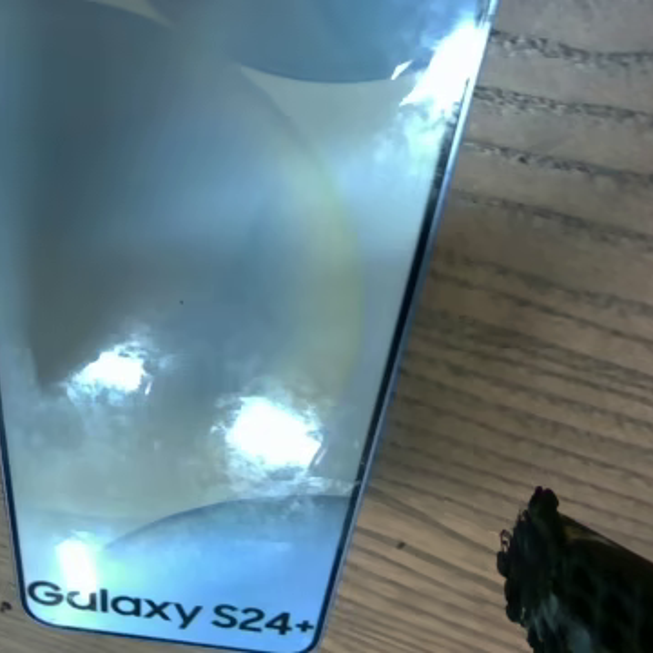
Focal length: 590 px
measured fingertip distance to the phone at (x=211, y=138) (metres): 0.062
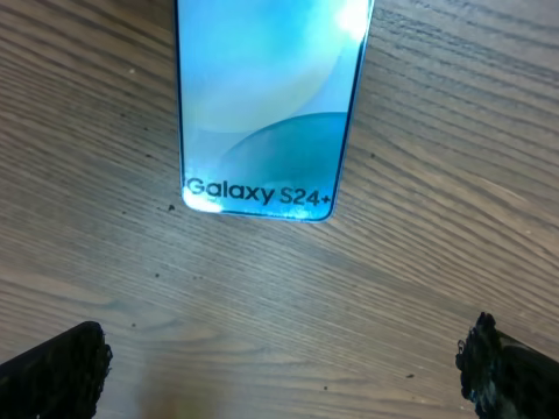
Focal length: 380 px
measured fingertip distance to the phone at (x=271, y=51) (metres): 0.110
